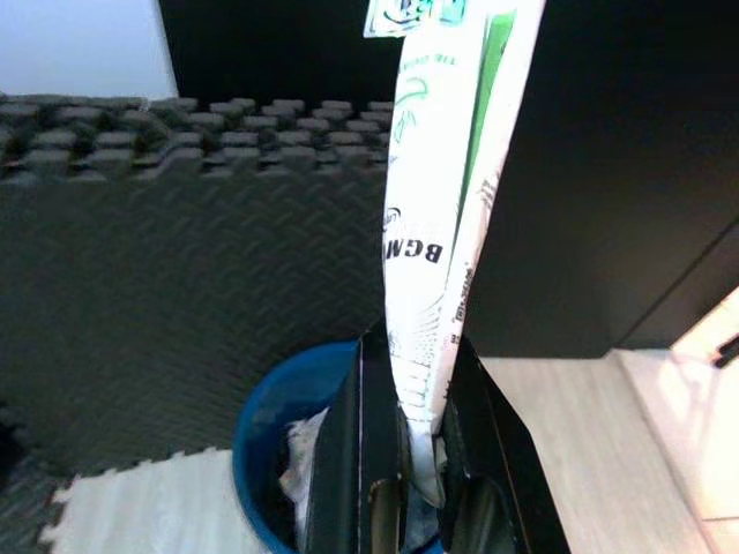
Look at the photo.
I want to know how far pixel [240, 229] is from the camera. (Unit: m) About 0.504 m
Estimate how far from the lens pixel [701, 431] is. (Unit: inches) About 38.5 in
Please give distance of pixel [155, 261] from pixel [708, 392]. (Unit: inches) About 45.7 in
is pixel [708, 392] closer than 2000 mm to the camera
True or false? True
